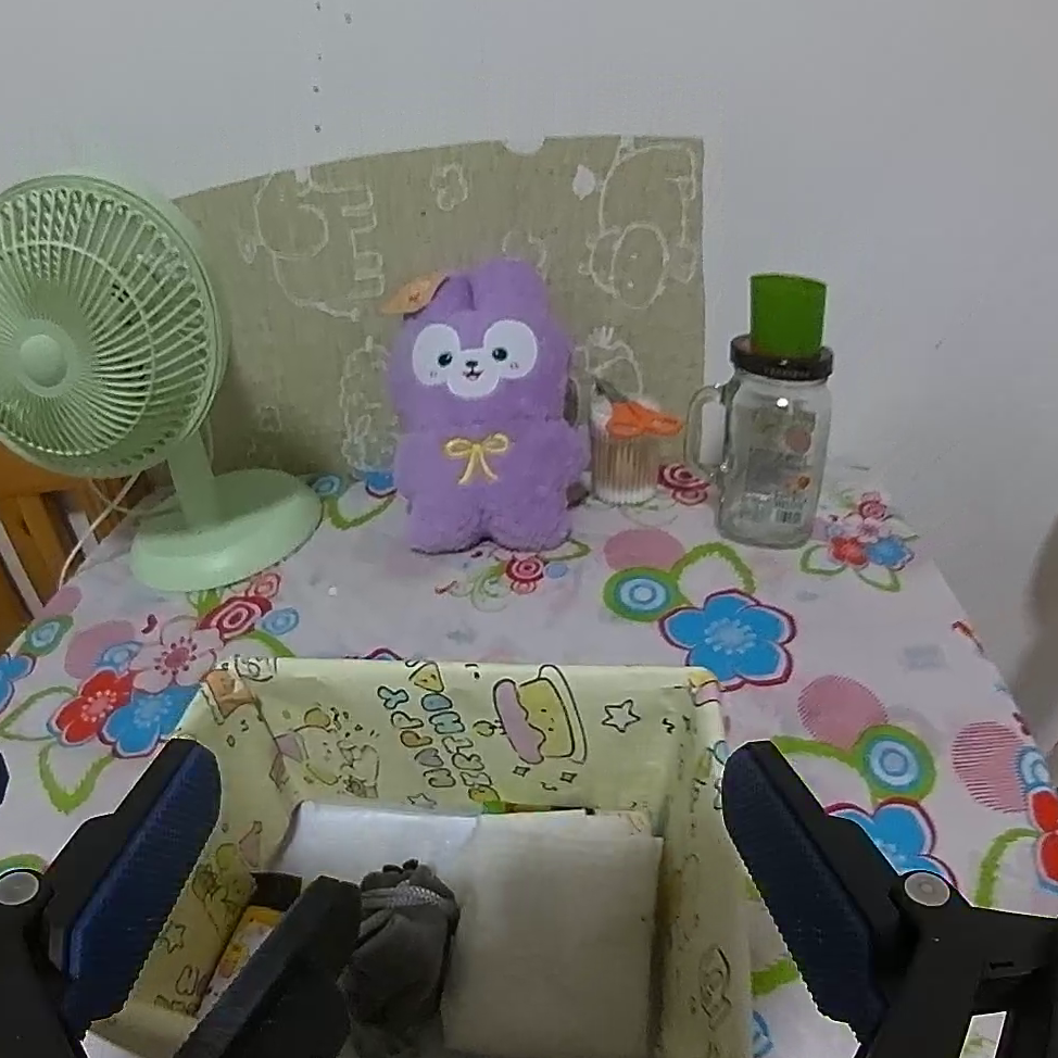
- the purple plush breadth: 12.0 centimeters
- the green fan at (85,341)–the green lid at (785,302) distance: 42.4 centimeters
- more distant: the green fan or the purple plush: the purple plush
